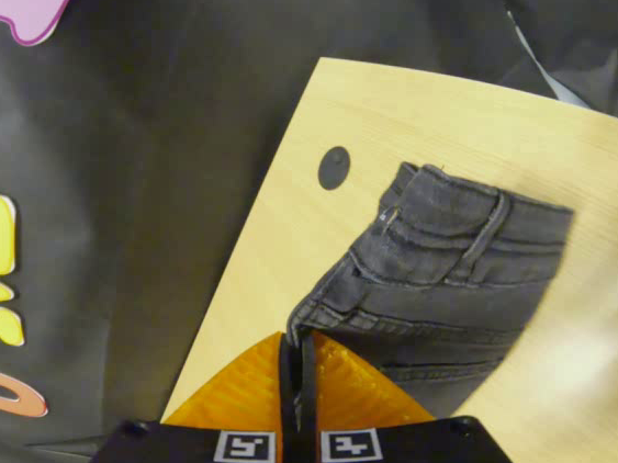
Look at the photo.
Give the depth of the spot at pixel (x=595, y=229) relative to the camera. I need it in centimetres.
17.7cm

Would the spot at pixel (x=13, y=193) be more than 70cm from the camera in this shot?
no

distance camera the spot at pixel (x=462, y=14)
I need it in centimetres.
50.1cm

Camera distance of the spot at pixel (x=411, y=368)? I need it in centimetres.
17.2cm

How far is the spot at pixel (x=49, y=347) beyond the spot at pixel (x=543, y=327) as seen from the camera? I need it in centimetres.
28.7cm

Please tell me the depth of the spot at pixel (x=186, y=249) as seen from the camera. I need it in centimetres.
52.6cm

what is distance between the spot at pixel (x=186, y=249) and the spot at pixel (x=595, y=229)
I need it in centimetres.
51.8cm

